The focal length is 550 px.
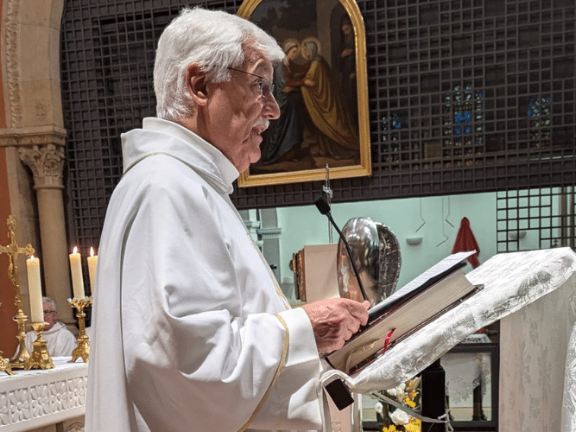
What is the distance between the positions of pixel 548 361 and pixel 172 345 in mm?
858

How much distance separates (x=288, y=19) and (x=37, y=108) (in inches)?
96.4

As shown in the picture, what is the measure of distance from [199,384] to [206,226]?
288 mm

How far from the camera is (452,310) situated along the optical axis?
1107 mm

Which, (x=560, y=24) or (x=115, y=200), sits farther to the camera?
(x=560, y=24)

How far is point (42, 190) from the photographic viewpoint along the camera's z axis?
5094 millimetres

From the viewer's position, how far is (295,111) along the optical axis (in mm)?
4832

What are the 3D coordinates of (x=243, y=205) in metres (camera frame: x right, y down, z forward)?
(-0.42, -0.10, 5.07)

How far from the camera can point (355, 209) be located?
30.4ft

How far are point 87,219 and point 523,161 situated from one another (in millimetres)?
3947

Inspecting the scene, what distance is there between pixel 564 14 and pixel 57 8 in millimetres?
4428

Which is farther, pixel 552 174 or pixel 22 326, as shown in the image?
pixel 552 174

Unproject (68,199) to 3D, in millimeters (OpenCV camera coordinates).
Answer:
(-2108, -162, 5284)

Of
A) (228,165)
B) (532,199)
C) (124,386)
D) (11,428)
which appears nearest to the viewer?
(124,386)

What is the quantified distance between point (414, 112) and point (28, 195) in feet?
11.9

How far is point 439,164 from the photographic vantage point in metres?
4.65

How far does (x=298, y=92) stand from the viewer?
480cm

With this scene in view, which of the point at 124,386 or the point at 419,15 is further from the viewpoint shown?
the point at 419,15

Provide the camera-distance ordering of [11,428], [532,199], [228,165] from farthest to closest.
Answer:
1. [532,199]
2. [11,428]
3. [228,165]

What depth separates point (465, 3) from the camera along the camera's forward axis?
14.9 ft

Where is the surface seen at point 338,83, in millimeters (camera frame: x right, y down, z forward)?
(430, -1139, 4703)

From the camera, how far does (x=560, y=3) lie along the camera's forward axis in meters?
4.35

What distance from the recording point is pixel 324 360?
3.86 ft
